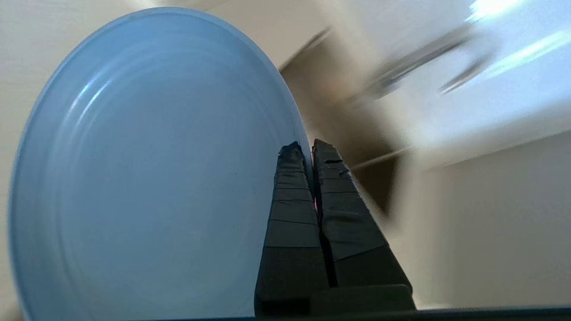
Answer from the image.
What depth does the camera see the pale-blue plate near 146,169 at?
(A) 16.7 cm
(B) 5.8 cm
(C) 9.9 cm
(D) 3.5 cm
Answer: (A)
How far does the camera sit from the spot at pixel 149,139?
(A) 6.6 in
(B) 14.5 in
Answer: (A)
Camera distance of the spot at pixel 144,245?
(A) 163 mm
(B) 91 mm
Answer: (A)
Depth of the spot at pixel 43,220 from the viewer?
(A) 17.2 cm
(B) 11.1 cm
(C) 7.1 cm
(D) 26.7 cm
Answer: (A)
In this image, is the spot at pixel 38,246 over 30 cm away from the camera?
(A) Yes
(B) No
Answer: (B)
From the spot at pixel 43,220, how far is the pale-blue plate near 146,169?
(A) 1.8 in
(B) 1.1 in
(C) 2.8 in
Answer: (C)
